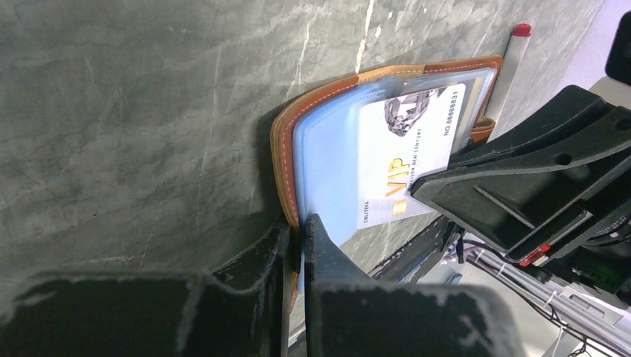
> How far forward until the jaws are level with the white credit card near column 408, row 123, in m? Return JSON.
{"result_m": 0.041}
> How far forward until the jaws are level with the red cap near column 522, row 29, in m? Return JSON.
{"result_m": 0.169}
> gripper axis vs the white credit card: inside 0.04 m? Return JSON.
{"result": false}
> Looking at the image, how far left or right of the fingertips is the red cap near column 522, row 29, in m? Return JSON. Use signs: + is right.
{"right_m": 0.167}
